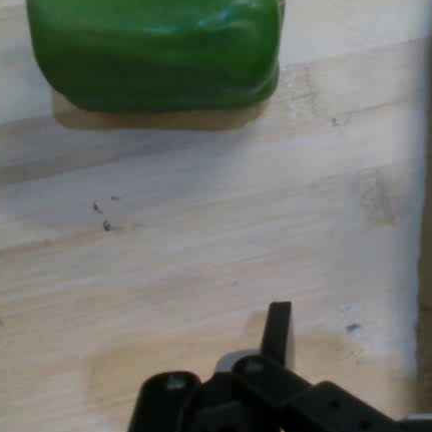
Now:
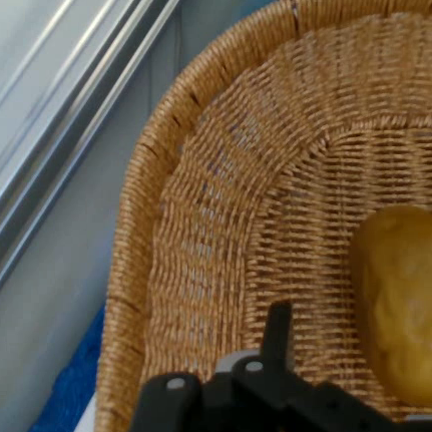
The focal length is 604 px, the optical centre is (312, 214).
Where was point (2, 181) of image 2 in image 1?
out of view
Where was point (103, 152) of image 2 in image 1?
out of view
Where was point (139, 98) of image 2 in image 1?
out of view
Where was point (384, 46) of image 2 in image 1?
out of view
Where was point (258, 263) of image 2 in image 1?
out of view
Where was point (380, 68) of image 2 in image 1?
out of view
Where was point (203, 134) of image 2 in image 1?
out of view
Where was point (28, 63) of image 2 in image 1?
out of view
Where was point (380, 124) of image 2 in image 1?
out of view
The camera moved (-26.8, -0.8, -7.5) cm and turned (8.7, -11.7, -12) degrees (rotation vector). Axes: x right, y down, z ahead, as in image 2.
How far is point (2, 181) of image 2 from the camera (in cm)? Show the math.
In image 1: out of view, so can't triangulate
Depth by eye ≈ 39.8 cm
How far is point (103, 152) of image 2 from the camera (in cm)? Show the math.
In image 1: out of view, so can't triangulate
Depth by eye ≈ 52.2 cm
